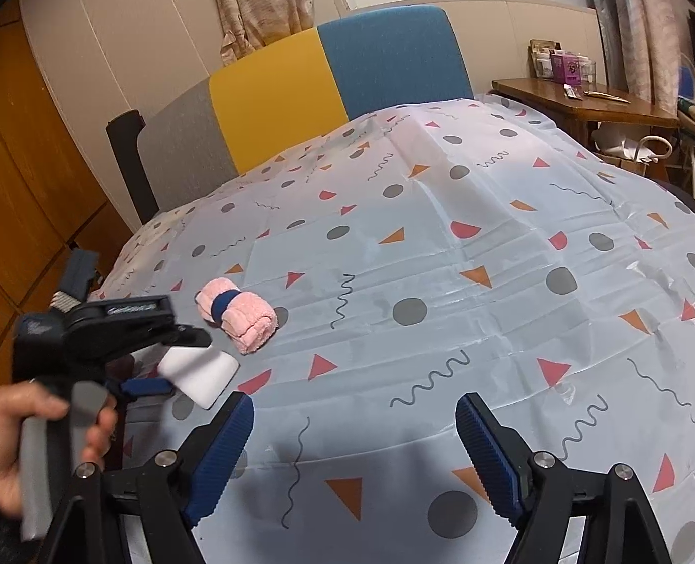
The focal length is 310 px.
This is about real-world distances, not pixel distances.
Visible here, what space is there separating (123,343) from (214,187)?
2.912 ft

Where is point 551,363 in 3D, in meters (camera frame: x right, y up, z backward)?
(0.149, -0.057, -0.185)

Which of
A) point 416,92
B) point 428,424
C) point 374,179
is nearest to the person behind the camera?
point 428,424

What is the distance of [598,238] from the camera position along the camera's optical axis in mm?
248

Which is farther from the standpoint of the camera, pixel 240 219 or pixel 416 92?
pixel 416 92

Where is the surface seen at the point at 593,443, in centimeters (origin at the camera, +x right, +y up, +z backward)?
(16.1, -10.0, -13.1)

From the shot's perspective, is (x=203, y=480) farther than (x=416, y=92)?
No

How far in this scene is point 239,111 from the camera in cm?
80.8

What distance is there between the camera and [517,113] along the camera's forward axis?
58.4 cm

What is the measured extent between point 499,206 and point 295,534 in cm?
35.9

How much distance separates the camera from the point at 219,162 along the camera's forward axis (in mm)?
895

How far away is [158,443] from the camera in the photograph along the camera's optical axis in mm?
235

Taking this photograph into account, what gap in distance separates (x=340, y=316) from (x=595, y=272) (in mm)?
254

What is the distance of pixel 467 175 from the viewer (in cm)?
35.1

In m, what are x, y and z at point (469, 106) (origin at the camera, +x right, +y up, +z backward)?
(0.248, 0.371, -0.533)

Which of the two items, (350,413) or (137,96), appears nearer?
(350,413)

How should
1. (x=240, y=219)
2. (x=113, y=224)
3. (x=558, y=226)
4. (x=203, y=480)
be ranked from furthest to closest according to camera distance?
(x=113, y=224) > (x=240, y=219) > (x=558, y=226) > (x=203, y=480)

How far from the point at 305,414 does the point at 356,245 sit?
0.677ft

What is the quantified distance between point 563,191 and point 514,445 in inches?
14.45

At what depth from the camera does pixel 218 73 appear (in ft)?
2.535

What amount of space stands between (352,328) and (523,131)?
443mm

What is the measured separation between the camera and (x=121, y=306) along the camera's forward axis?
169mm

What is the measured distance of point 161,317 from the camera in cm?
18.8
